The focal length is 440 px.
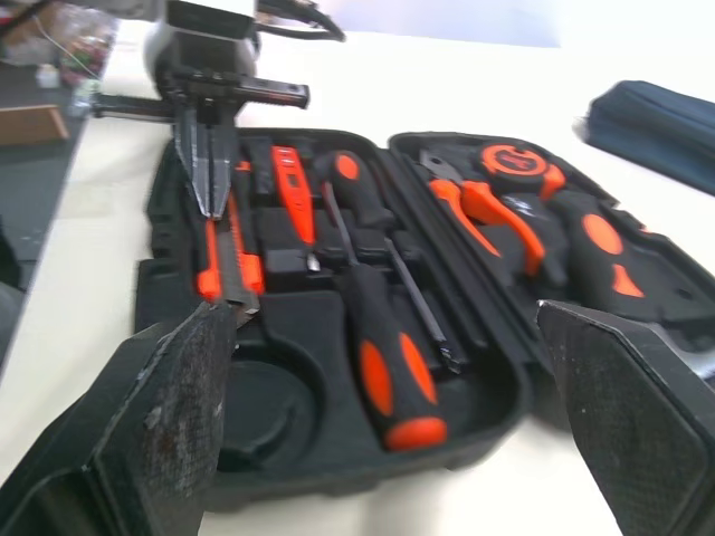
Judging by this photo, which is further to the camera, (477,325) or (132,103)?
(132,103)

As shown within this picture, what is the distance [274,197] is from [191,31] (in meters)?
0.097

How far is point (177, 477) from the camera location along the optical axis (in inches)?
2.55

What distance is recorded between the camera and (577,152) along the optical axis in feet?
1.446

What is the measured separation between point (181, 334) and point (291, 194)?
0.192 metres

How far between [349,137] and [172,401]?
0.917 ft

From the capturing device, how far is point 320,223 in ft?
0.798

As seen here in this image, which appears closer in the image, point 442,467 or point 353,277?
point 442,467

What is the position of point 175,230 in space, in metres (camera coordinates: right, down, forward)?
(-0.087, -0.019, 0.209)

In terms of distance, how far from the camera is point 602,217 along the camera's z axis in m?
0.271

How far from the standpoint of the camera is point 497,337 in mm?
183

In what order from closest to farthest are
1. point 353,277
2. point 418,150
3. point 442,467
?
point 442,467 → point 353,277 → point 418,150

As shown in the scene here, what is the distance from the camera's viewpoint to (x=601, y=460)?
2.95 inches

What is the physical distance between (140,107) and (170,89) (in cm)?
2.9

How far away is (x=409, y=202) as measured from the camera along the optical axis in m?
0.260

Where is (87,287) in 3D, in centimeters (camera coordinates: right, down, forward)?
(-12.7, 0.8, 20.5)

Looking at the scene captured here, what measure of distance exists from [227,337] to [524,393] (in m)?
0.117

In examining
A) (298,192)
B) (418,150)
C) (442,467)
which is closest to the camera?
(442,467)

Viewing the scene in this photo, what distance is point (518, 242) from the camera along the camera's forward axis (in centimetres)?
25.2

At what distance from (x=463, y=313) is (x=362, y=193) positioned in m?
0.103

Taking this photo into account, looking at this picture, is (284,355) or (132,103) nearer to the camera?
(284,355)

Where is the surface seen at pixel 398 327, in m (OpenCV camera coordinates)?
(0.017, 0.024, 0.183)

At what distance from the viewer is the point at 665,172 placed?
0.427 m
